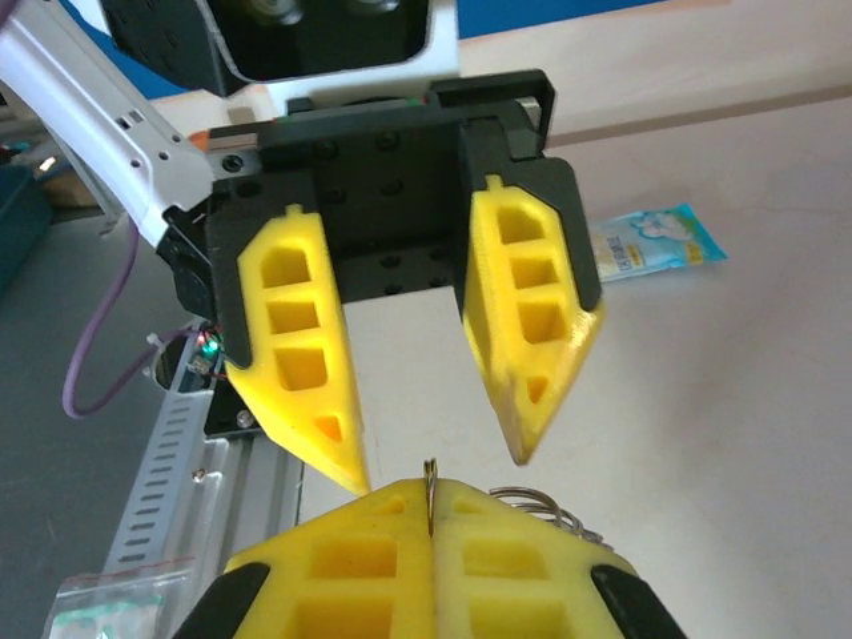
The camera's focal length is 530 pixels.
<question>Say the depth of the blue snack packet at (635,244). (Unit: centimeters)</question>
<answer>~46.2 cm</answer>
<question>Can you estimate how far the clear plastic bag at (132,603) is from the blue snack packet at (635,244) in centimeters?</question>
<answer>~46.1 cm</answer>
